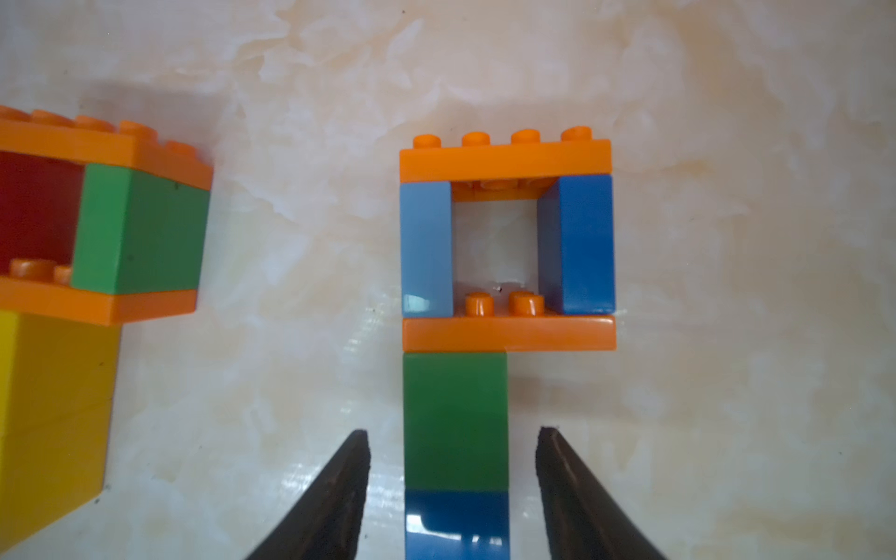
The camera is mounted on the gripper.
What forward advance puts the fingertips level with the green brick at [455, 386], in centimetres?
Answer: That'd be 0.7 cm.
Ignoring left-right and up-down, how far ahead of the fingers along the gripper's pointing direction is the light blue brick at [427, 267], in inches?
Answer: Approximately 0.9 in.
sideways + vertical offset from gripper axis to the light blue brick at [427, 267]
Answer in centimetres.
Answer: Move 0.8 cm left and 4.6 cm up.
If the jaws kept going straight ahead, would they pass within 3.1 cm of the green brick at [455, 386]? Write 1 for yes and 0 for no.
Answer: 1
